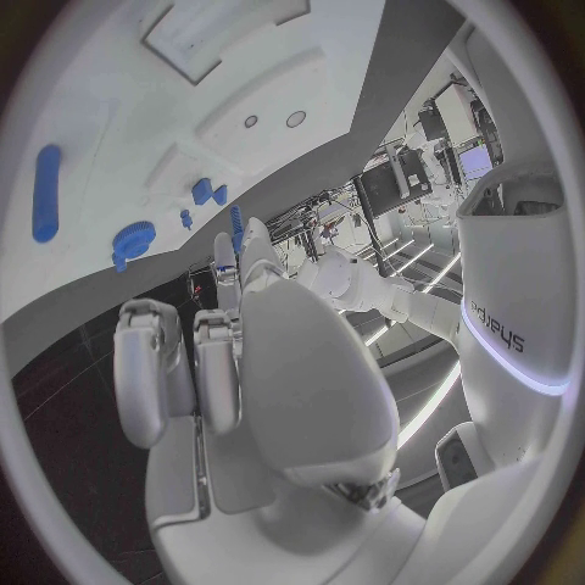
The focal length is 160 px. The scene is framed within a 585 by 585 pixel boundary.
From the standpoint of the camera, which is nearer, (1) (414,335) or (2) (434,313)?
(2) (434,313)

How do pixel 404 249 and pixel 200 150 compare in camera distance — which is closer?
pixel 200 150

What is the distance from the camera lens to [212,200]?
225 mm

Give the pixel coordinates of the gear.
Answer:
(131, 239)

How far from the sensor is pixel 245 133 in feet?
0.408

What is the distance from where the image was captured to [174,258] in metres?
0.393

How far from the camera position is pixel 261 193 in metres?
0.322

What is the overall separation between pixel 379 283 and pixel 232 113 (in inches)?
17.39

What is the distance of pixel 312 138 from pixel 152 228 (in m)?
0.238

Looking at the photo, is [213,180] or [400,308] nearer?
[213,180]

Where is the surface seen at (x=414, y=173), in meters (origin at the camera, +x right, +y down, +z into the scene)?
(1.007, -0.750, 0.926)

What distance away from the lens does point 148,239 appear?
17.0 cm

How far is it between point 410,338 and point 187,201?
4761mm

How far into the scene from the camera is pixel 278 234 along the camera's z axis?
756mm

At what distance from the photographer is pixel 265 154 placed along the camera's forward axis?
17.7 cm

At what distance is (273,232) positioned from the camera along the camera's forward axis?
722mm

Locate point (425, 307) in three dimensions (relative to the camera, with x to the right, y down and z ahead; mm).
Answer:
(418, 36, 389)

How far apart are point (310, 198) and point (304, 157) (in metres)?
0.356
